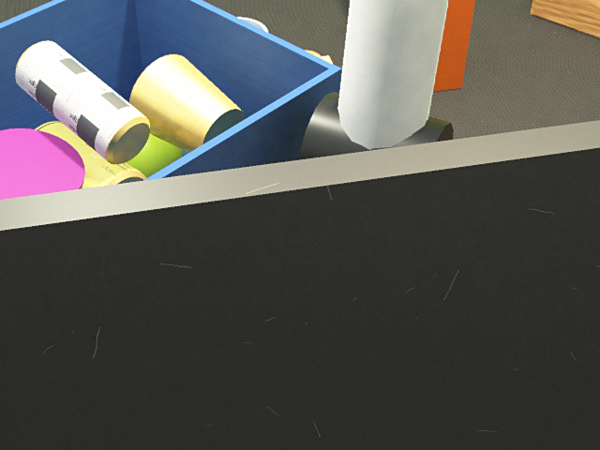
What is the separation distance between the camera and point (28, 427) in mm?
468

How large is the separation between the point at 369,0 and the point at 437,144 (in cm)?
31.4

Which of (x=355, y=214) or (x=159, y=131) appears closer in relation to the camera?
(x=355, y=214)

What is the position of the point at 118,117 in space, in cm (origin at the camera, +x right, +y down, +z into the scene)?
(-16.1, -9.5, 83.2)

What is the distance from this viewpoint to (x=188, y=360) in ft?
1.517

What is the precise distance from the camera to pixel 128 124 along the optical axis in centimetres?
83.1

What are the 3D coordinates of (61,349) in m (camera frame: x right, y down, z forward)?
(-0.111, 0.058, 0.437)

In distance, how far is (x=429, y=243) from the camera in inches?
17.60

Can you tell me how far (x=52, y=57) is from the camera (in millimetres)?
863

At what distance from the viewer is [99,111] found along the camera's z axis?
83.6 cm

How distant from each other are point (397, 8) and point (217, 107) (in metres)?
0.233

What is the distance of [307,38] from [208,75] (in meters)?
1.737

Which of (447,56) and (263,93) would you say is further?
(447,56)

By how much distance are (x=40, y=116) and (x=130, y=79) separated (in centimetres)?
12.5

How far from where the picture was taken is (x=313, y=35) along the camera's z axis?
107.24 inches

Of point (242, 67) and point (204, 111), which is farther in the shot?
point (242, 67)

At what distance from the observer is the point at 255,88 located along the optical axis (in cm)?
97.1

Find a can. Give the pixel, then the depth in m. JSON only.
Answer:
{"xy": [82, 102], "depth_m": 0.841}
